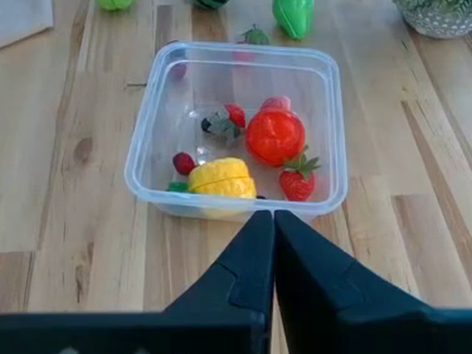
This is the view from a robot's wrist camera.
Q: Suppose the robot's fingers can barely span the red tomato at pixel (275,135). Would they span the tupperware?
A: no
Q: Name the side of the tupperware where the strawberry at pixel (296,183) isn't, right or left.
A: left
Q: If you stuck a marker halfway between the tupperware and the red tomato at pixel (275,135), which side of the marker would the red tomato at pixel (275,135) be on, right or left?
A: right
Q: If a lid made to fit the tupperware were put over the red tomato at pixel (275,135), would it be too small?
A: no
